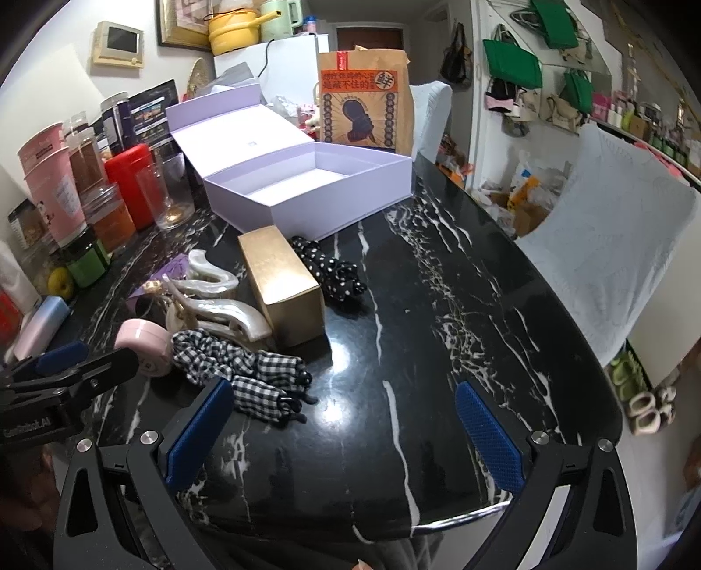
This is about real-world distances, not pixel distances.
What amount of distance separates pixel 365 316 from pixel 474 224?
0.667 feet

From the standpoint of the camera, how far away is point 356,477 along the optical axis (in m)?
0.120

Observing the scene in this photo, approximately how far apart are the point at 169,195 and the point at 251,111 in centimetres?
29.7

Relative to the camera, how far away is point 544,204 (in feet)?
4.551

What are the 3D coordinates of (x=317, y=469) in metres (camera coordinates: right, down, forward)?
(-0.015, 0.091, 0.124)

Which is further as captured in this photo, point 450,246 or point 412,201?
point 412,201

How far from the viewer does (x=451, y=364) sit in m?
0.166

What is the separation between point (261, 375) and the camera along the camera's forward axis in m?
0.153

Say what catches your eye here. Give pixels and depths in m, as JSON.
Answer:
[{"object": "gingham scrunchie", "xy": [246, 373], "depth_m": 0.152}]

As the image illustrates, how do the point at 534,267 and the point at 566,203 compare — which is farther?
the point at 566,203

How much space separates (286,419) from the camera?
147 mm

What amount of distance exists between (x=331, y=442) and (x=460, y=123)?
2.523 meters

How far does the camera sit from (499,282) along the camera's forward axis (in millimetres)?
222

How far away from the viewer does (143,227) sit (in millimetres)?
380

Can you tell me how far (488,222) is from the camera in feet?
0.997

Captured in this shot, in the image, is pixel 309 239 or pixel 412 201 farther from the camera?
pixel 412 201

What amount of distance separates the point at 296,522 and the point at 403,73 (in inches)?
20.55

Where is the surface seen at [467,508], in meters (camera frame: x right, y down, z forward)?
(0.064, 0.109, 0.098)
